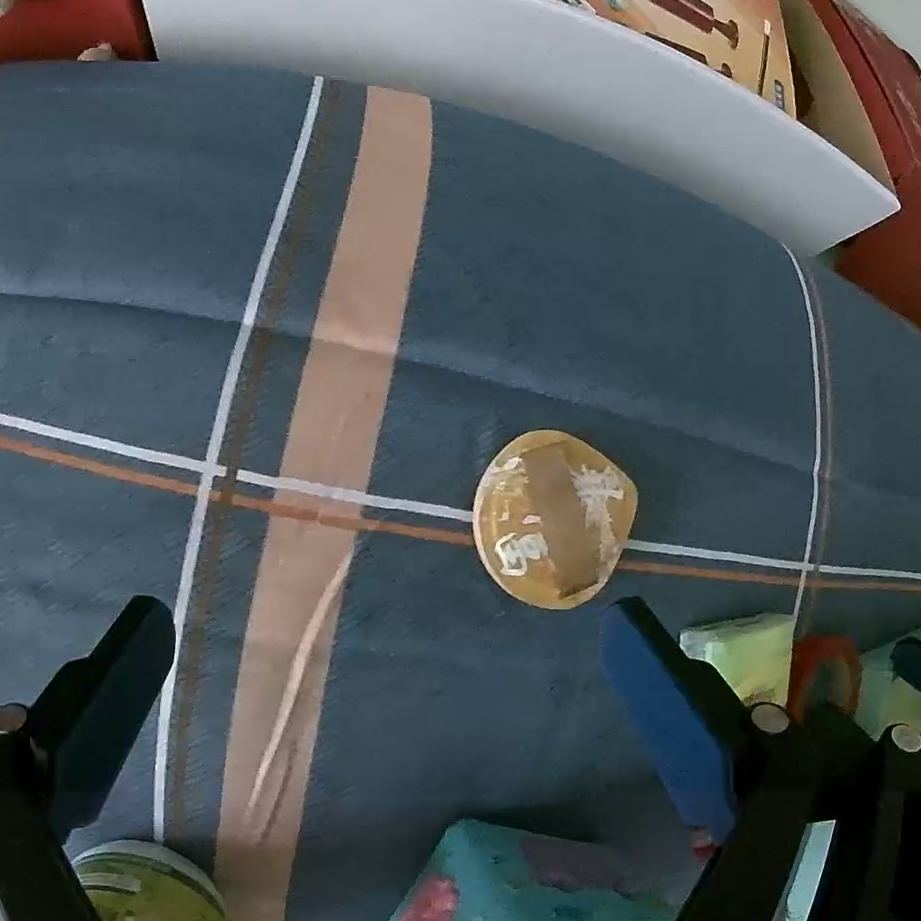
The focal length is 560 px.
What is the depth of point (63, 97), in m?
0.166
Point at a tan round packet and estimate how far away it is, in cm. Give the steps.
Location: (554, 520)
Opposite edges: (511, 596), (588, 443)
Size in the image = sqrt((588 - 511)^2 + (596 - 443)^2) = 171 px
Real size: about 5.0 cm
Distance = focal length * real size / size in the image = 560 * 5.0 / 171 = 16.4 cm
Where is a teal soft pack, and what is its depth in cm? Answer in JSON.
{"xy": [522, 914], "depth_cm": 9.9}
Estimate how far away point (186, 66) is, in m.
0.179
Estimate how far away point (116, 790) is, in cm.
13.9
